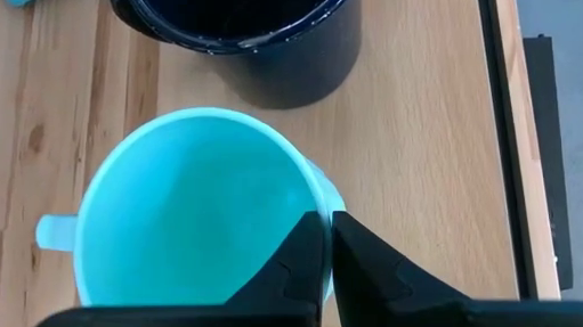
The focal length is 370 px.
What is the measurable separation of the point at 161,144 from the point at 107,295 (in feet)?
0.157

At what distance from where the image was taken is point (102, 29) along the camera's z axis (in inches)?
16.92

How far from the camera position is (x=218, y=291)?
0.145 meters

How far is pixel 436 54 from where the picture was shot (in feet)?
0.673

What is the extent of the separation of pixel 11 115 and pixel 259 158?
438 millimetres

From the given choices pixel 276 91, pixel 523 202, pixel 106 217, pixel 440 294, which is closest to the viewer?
pixel 440 294

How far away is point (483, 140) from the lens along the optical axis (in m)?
0.193

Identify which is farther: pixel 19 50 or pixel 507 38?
pixel 19 50

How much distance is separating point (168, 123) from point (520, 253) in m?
0.306

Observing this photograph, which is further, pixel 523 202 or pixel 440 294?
pixel 523 202

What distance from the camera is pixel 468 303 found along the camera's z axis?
0.038m

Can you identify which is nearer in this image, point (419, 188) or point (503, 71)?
point (419, 188)

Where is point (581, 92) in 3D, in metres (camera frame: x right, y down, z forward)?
(0.852, -0.208, 1.071)

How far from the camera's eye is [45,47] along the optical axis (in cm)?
43.9

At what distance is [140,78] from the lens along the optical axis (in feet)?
1.342

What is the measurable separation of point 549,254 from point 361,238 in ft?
0.967

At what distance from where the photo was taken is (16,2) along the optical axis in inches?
17.32

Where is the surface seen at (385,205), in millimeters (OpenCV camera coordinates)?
(50, 22, 197)

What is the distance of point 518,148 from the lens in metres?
0.314

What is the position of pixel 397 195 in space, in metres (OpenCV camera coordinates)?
(0.056, 0.017, 0.196)

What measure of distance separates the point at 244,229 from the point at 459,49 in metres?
0.153

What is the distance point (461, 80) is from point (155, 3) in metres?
0.157

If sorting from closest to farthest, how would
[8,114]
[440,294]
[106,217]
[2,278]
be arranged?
[440,294] < [106,217] < [2,278] < [8,114]
